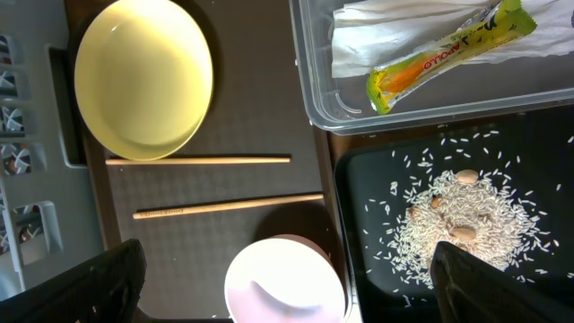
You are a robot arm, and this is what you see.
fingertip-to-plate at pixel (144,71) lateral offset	16.9 cm to the left.
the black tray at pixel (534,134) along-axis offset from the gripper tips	17.7 cm.
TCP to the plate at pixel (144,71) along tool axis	28.5 cm.
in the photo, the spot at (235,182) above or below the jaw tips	Above.
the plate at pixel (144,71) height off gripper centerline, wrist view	2.4 cm up.
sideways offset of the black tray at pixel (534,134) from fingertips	22.5 cm to the right.
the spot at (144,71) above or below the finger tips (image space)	Above.
